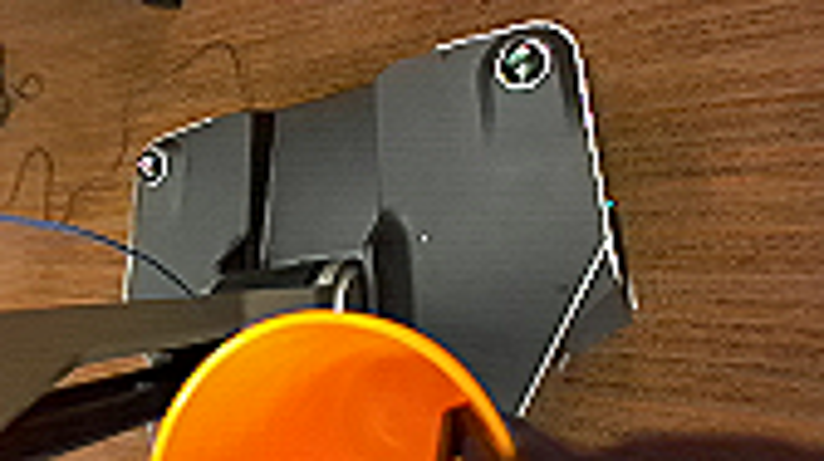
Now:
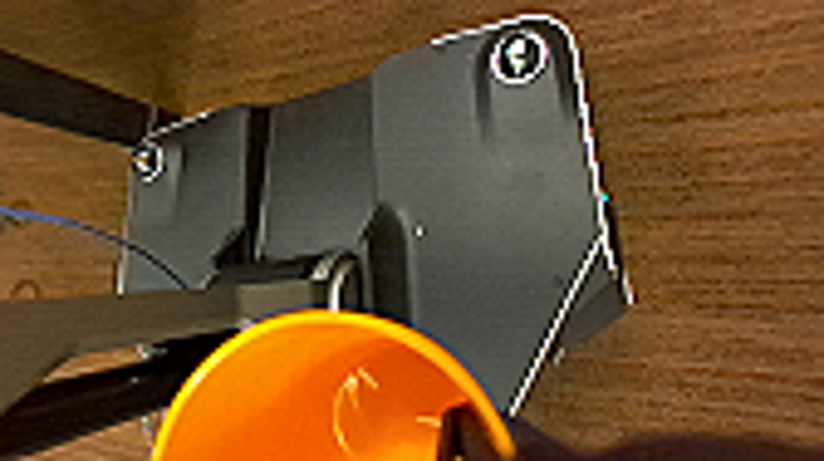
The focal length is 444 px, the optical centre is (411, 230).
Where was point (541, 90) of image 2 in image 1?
[546, 96]
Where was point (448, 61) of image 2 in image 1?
[453, 66]
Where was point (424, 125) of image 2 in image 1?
[428, 130]
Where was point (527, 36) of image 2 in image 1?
[529, 42]
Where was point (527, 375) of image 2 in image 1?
[532, 381]
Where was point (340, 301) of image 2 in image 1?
[345, 306]
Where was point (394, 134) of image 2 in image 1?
[399, 140]
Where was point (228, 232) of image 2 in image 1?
[232, 237]
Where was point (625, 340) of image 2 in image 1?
[630, 346]
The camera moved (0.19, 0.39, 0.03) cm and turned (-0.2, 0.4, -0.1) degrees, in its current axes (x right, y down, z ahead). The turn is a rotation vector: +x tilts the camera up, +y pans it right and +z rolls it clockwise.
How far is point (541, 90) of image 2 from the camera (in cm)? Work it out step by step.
Same point in image 1: (546, 96)
Lens distortion: small
Without the rotation = (546, 96) rotated by (0.2, -0.4, 0.1) degrees = (543, 95)
Shift in y = 95 - 90 = 5 px, too small to triangulate
Depth by eye ≈ 44.5 cm
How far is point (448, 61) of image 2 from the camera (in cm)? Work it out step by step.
Same point in image 1: (453, 66)
Lens distortion: small
Without the rotation = (453, 66) rotated by (0.2, -0.4, 0.1) degrees = (450, 64)
Shift in y = 64 - 61 = 3 px, too small to triangulate
Depth by eye ≈ 49.0 cm
